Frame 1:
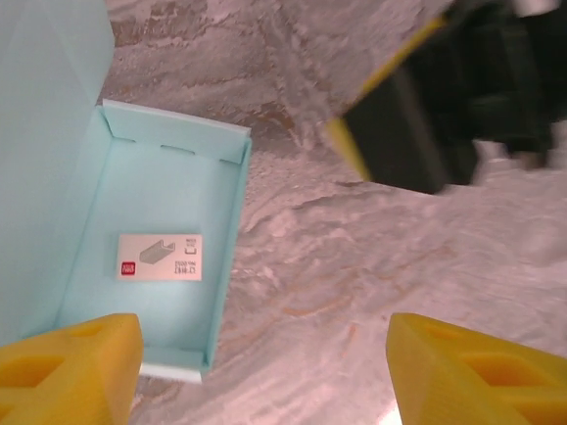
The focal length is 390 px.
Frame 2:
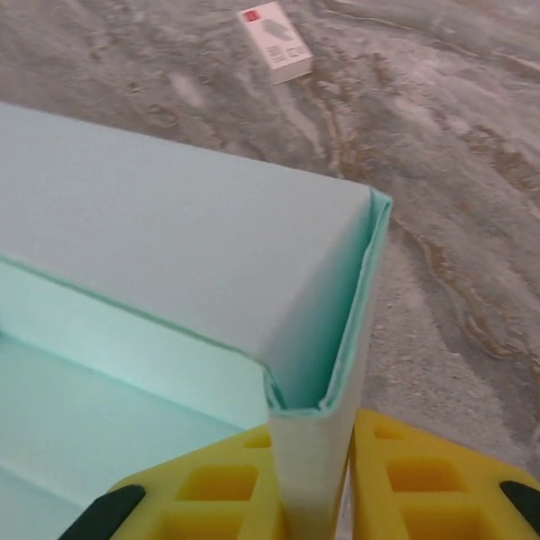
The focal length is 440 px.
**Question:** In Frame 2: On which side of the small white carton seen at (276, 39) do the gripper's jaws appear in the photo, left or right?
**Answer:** right

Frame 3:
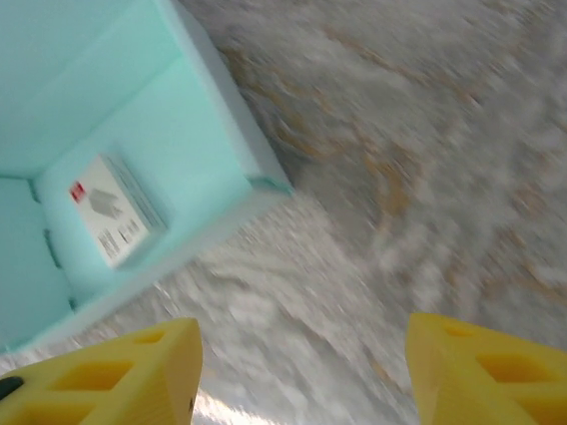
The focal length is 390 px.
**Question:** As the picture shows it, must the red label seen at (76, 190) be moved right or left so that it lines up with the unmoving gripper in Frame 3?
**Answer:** right

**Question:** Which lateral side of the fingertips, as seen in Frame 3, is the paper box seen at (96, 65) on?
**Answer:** left

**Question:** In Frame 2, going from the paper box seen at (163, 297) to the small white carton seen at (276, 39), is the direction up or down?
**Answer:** up

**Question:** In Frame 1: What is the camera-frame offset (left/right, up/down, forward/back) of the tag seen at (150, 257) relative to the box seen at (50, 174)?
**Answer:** right by 0.042 meters, down by 0.052 meters, forward by 0.043 meters

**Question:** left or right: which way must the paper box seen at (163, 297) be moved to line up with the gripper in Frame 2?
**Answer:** right

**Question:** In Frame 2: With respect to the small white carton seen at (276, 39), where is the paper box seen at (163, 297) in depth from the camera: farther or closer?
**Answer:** closer

